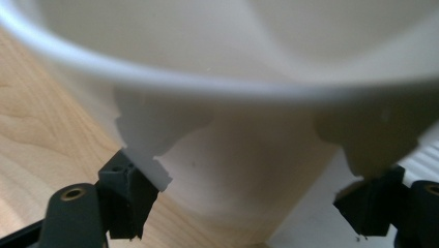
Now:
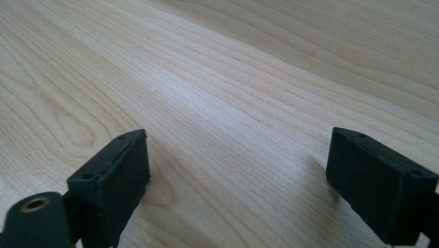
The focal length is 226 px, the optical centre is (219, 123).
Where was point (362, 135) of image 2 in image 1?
on the gripper
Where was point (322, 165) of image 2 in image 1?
out of view
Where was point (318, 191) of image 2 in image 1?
out of view
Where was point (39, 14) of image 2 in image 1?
out of view
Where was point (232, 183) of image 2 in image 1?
out of view
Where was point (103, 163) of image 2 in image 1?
on the gripper
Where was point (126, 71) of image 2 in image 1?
out of view
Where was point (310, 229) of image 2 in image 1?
out of view
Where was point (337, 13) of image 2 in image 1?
out of view
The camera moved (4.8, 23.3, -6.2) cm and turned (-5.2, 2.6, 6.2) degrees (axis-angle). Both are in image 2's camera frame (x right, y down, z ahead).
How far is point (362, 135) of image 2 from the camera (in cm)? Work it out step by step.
Match in image 1: it moves with the camera, so can't triangulate
Depth by eye ≈ 7.8 cm
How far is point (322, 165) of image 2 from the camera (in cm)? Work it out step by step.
Match in image 1: out of view, so can't triangulate
Depth by eye ≈ 10.5 cm
